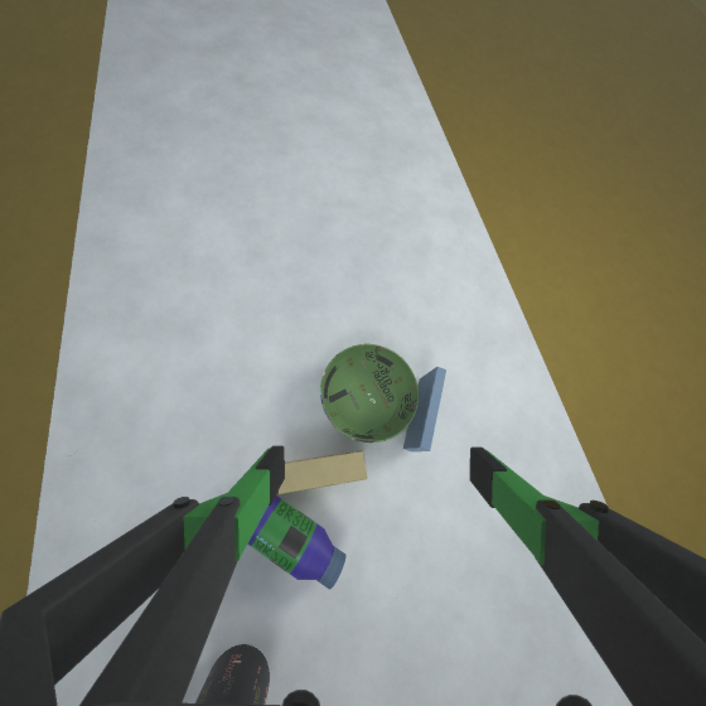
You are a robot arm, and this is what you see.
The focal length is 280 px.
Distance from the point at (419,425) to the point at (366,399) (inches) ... 3
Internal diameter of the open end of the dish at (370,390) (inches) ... 4
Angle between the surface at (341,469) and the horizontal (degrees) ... 0
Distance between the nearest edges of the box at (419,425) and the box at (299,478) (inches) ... 2
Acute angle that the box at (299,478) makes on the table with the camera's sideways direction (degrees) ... 8
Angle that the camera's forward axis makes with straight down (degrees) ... 21
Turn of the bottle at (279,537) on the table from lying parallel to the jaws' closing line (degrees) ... 31
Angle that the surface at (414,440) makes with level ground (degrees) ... 90
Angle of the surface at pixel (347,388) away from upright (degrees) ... 90
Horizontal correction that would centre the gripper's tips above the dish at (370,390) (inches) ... 3
